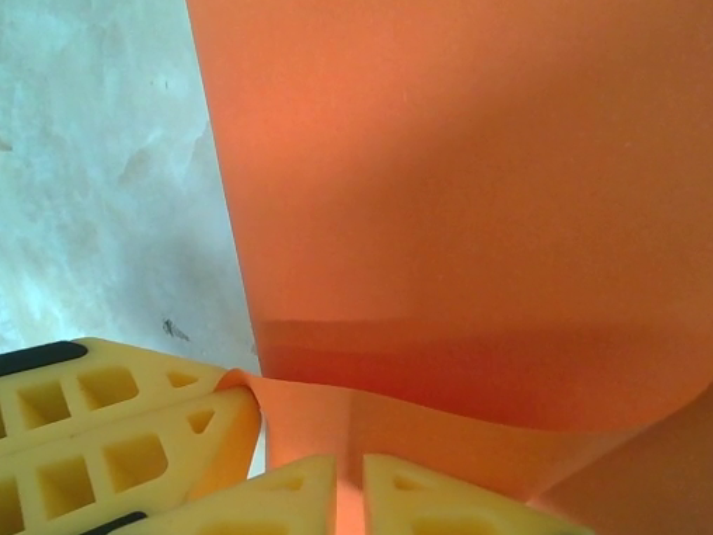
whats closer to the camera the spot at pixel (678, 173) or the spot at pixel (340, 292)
The spot at pixel (678, 173).

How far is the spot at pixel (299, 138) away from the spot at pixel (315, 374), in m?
0.048 m.

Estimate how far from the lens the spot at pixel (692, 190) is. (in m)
0.061 m.

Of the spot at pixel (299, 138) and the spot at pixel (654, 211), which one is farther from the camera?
The spot at pixel (299, 138).

